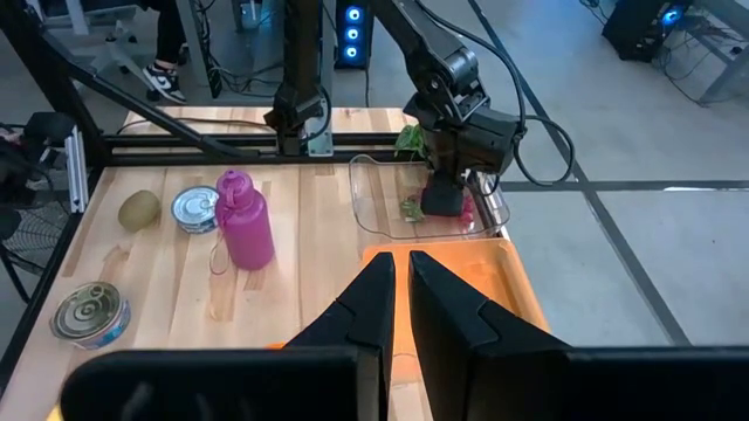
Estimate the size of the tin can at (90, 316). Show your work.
True span ~ 9.0 cm
Opposite edges: (69, 295), (114, 340)
Span in pixels = sqrt((114 - 69)**2 + (340 - 295)**2) = 64 px
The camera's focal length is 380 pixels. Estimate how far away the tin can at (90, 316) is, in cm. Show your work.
Distance from the camera = focal length * true span / span in pixels = 380 * 9.0 / 64 = 53.4 cm
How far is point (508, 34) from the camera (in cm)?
305.2
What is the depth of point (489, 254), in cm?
65.8
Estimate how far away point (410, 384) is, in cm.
53.8
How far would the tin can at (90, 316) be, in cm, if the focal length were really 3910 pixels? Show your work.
Distance from the camera = focal length * true span / span in pixels = 3910 * 9.0 / 64 = 549.8 cm
